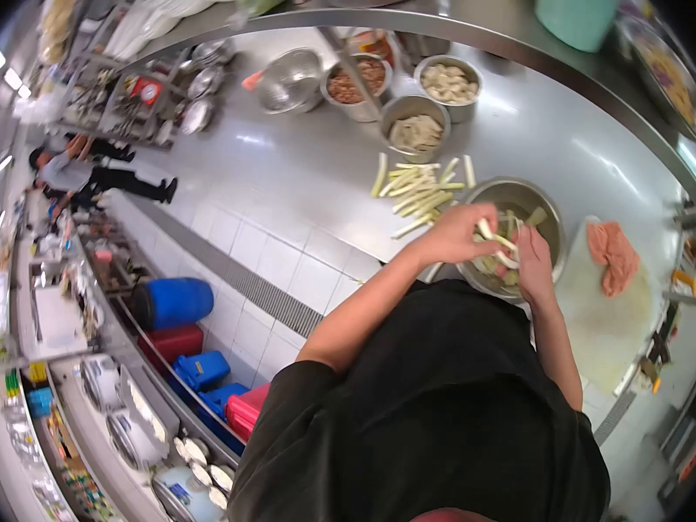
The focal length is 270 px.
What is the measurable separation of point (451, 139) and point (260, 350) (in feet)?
6.05

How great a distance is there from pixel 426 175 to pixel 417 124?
0.14 metres

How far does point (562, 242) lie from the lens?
1.388 feet

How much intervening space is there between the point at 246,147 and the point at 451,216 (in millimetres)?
1923

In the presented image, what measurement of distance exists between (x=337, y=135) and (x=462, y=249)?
0.61 m

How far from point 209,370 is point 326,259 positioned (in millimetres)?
1284

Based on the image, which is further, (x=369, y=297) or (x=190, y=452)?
(x=190, y=452)

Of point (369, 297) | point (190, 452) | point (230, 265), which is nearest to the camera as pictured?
point (369, 297)

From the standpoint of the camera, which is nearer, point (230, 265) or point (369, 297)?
point (369, 297)

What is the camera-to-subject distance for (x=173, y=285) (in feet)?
5.43

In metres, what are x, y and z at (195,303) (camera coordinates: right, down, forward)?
(-1.202, 0.329, 1.856)

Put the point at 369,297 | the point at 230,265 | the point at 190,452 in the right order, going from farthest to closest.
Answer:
the point at 230,265, the point at 190,452, the point at 369,297

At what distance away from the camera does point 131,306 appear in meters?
1.50

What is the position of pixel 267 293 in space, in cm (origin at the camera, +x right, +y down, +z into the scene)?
(-56.6, 22.9, 182.4)

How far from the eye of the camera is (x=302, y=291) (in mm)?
1759

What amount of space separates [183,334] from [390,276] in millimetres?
1936

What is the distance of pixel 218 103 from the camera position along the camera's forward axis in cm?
89.7

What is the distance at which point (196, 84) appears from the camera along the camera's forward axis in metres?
0.85

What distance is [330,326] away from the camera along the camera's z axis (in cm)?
38.9

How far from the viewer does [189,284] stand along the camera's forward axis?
182.8 centimetres

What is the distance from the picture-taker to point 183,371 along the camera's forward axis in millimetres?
1572

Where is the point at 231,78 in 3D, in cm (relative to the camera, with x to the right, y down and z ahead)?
(-48.5, -78.5, 86.6)
